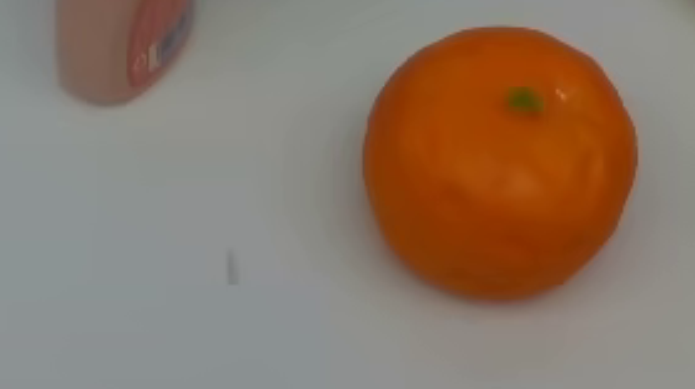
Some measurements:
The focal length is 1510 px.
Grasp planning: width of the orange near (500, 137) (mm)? 69
